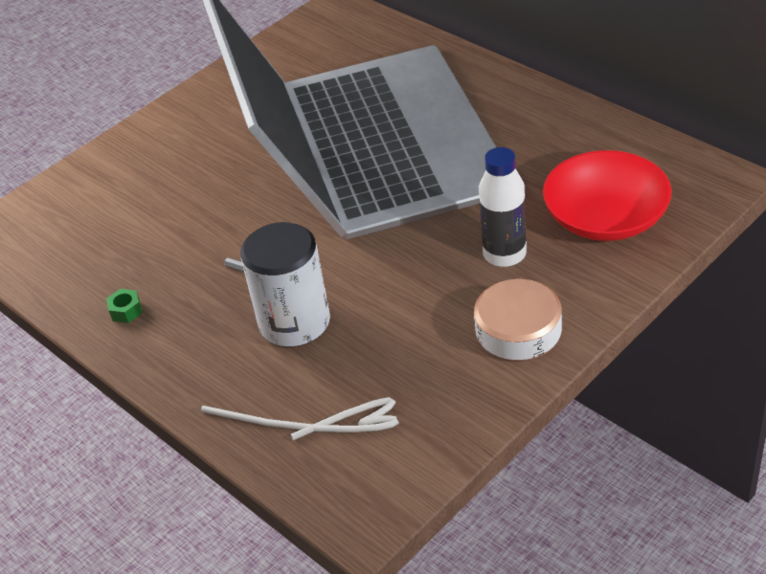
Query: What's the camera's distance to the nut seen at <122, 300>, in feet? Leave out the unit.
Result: 4.3
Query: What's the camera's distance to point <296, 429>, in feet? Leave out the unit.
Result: 3.9
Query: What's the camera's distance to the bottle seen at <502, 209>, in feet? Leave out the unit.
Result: 4.1
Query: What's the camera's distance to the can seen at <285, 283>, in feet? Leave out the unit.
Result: 3.9
